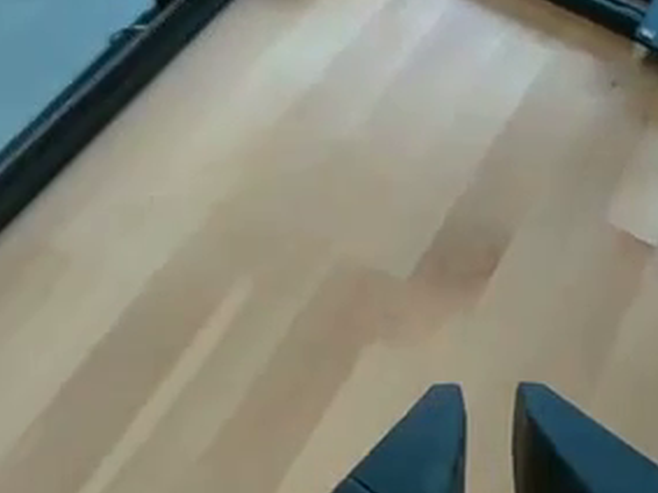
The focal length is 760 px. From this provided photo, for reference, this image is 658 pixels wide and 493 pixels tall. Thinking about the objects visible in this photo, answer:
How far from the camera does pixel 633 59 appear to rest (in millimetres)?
622

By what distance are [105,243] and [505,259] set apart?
0.27 m

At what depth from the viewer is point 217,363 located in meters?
0.47

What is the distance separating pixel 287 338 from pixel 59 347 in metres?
0.14

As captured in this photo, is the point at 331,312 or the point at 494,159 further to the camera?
the point at 494,159

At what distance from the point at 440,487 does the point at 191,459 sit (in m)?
0.39

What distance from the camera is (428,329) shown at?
48.6cm

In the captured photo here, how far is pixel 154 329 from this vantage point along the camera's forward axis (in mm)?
482

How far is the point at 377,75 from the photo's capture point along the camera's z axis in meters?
0.60

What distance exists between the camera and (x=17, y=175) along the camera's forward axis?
0.53 meters

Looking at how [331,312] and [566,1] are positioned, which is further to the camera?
[566,1]

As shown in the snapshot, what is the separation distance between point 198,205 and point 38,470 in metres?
0.20

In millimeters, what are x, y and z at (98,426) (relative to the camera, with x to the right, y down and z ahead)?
(-132, 105, 449)

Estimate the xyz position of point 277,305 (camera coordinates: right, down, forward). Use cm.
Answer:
(-3.2, 3.9, 49.3)

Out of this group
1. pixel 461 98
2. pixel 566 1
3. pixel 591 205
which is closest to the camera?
pixel 591 205

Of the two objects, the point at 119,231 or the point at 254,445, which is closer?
the point at 254,445

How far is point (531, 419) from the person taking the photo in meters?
0.09

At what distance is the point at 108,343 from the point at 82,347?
1.5 centimetres

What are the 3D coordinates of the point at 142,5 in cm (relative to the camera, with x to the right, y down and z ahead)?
(-42.5, -55.7, 183.8)

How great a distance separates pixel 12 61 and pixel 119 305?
1.42 meters

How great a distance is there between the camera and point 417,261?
20.18 inches

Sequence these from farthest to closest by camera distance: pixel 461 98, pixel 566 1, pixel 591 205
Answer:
1. pixel 566 1
2. pixel 461 98
3. pixel 591 205

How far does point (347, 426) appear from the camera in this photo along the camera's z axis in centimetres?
45.1
